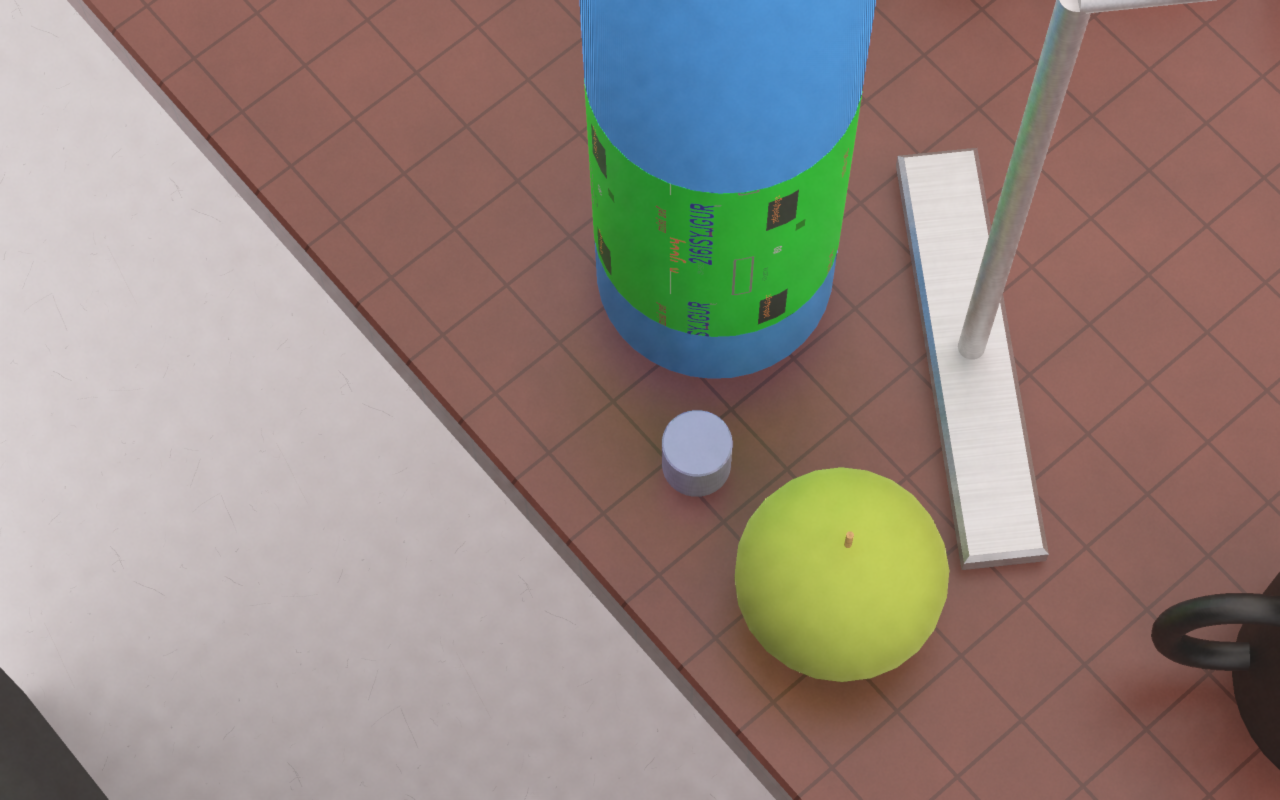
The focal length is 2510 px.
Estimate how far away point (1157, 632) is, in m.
0.823
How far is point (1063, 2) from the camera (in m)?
0.674
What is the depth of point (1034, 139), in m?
0.743
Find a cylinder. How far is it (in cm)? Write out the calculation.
Location: (696, 453)
Edges: (697, 410), (697, 496)
Size in pixels = 496 - 410 = 86 px
Actual size: about 3.1 cm
Distance from the camera = focal length * actual size / size in pixels = 2510 * 3.1 / 86 = 90.5 cm
